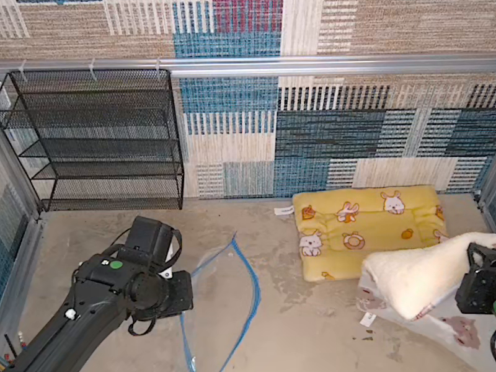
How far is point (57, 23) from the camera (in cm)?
89.2
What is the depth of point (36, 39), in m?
0.91
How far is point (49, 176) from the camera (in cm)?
117.4
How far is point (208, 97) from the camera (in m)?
1.03
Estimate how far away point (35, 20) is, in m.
0.89
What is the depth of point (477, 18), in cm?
90.0
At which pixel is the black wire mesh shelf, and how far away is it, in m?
(88, 140), 1.108 m
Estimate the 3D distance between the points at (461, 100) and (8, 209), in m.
1.09
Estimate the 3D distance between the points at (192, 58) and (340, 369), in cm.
69.5
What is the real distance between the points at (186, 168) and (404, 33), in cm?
56.6
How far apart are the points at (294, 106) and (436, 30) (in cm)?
31.6
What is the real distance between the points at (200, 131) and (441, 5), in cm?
55.5
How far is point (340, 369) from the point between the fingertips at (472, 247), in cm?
41.4
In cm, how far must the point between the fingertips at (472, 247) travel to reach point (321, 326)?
43.3
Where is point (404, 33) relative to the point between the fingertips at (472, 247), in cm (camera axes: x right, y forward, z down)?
1.3, 29.9, -42.0
